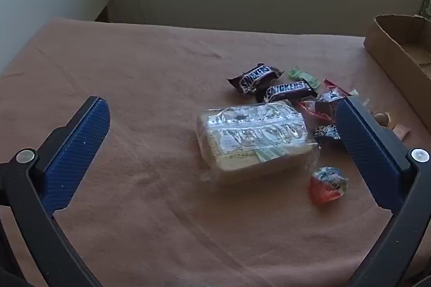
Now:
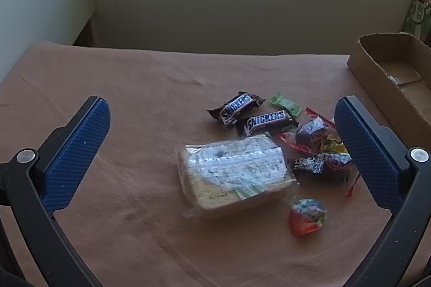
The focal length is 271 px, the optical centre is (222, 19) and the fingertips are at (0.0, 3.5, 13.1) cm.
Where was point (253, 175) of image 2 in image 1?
[274, 138]
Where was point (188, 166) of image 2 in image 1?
[207, 127]
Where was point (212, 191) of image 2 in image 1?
[232, 151]
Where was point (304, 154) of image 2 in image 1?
[324, 121]
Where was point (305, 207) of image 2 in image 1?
[326, 175]
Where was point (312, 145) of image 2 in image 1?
[332, 114]
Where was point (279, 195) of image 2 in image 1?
[300, 161]
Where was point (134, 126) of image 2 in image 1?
[150, 93]
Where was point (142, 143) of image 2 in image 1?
[158, 110]
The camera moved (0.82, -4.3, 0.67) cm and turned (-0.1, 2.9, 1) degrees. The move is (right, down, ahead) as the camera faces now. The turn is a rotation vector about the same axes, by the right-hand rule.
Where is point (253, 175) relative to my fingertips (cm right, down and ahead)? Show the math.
In image 1: (274, 138)
Lens distortion: too large to triangulate
Depth by eye: about 23.7 cm
Right of the camera: about 3.1 cm
Down from the camera: about 15.6 cm
Offset = (right, down, depth) - fingertips = (3.1, 15.6, 23.7) - (0.0, 3.5, 13.1) = (3.1, 12.1, 10.6) cm
Between the fingers? no
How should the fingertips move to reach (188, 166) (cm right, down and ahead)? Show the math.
In image 1: (207, 127)
Lens distortion: too large to triangulate
Depth by eye: about 24.2 cm
Right of the camera: about -3.5 cm
Down from the camera: about 14.8 cm
Offset = (right, down, depth) - fingertips = (-3.5, 14.8, 24.2) - (0.0, 3.5, 13.1) = (-3.5, 11.3, 11.1) cm
Between the fingers? no
